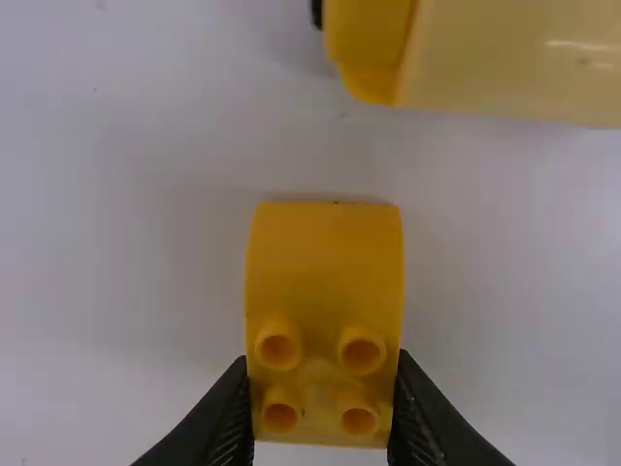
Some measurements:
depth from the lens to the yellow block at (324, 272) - 0.07m
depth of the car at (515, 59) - 0.05m
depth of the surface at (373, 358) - 0.08m
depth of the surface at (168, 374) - 0.12m
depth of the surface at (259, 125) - 0.08m
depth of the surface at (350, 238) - 0.08m
